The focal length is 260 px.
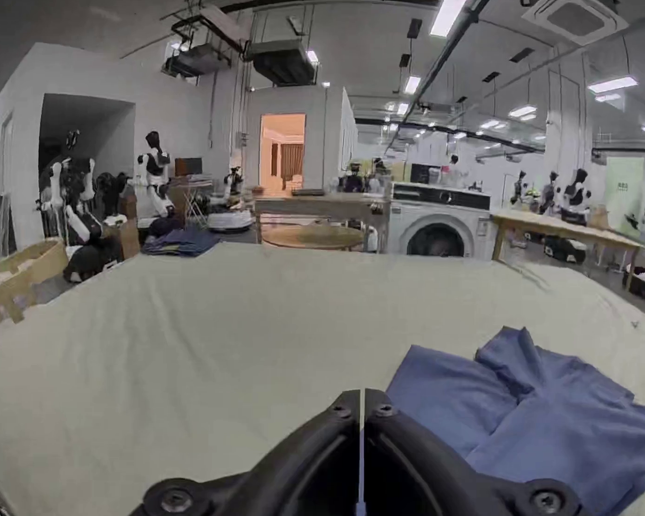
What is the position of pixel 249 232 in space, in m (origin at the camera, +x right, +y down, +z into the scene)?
(-1.126, -0.400, 4.025)

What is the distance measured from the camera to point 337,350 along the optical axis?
1.434 feet

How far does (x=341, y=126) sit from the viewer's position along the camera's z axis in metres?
5.89

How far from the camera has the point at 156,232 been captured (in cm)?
314.6

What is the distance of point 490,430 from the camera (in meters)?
0.24

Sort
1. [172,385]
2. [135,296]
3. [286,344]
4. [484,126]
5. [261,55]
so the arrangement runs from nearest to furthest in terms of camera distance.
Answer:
[172,385] → [286,344] → [135,296] → [261,55] → [484,126]

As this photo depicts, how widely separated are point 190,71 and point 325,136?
362.2cm

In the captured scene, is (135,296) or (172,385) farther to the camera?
(135,296)

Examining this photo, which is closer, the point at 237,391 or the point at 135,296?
the point at 237,391

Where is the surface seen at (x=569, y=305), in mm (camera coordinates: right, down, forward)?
(742, 135, 552)

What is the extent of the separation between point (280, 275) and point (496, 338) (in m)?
0.59

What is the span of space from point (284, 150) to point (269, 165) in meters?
0.60

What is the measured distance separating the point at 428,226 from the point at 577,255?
3.67m

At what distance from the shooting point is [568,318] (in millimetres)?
485

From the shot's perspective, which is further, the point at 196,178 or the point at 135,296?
the point at 196,178

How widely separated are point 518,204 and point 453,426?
6983 mm

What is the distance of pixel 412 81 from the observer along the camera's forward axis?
18.573ft

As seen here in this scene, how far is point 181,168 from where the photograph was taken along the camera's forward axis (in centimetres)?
461.7

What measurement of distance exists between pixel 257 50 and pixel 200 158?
252.0 centimetres

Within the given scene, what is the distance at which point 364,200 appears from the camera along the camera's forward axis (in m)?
1.53

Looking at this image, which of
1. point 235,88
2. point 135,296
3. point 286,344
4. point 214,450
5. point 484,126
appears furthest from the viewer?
point 484,126

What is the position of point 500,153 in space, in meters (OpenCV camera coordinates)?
(5.575, -3.506, 6.798)

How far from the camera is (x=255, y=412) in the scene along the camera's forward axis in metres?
0.30
